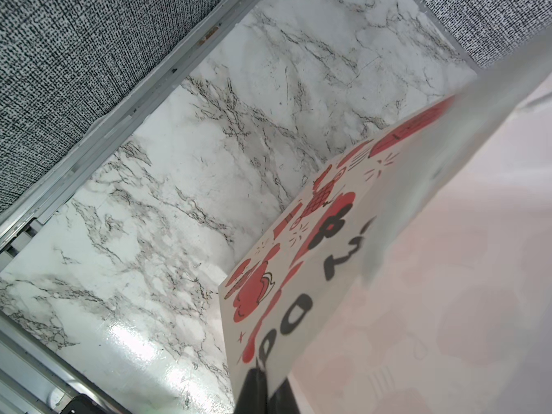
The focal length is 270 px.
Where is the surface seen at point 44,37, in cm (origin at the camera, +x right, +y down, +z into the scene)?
(-21.2, -14.4, 24.8)

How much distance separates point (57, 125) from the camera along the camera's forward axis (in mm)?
320

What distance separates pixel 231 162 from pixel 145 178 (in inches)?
4.35

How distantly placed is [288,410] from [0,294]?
380mm

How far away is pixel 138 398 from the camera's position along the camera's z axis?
0.306m

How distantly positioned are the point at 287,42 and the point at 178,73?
0.513ft

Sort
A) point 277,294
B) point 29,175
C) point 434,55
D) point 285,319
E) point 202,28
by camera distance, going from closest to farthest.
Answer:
point 285,319
point 277,294
point 29,175
point 202,28
point 434,55

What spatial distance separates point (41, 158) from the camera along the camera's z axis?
32.8 centimetres

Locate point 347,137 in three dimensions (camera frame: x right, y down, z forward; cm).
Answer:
(10.3, -9.3, 41.2)

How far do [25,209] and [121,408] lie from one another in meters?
0.257

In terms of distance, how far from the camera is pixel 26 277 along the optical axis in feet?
0.953

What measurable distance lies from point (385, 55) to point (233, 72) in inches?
9.26

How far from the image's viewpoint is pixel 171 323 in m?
0.324

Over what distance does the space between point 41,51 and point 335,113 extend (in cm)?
34.3

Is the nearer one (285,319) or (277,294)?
(285,319)

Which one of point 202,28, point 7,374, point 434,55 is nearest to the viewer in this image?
point 7,374

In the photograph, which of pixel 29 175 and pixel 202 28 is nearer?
pixel 29 175

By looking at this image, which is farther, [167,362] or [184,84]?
[184,84]

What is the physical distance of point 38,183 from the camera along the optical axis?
335 mm

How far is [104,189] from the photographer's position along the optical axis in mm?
322

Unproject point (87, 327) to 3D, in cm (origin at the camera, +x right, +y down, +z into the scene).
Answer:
(-22.3, 13.3, 30.0)

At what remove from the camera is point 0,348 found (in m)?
0.276

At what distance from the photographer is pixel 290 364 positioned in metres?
0.080
